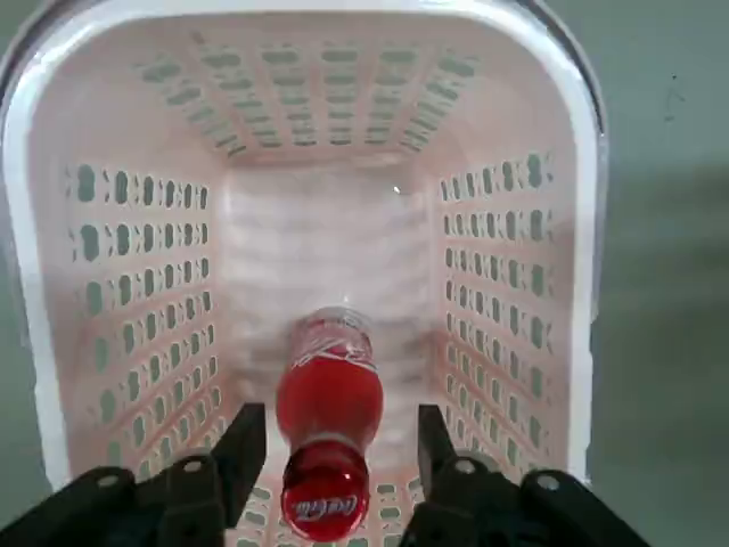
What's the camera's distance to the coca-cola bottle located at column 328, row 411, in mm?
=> 179 mm, roughly.
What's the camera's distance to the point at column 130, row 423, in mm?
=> 190 mm, roughly.
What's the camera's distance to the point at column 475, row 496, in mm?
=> 94 mm, roughly.
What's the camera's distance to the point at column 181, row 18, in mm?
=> 129 mm, roughly.
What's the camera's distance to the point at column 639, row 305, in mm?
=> 325 mm, roughly.
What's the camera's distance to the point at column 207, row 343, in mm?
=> 281 mm, roughly.
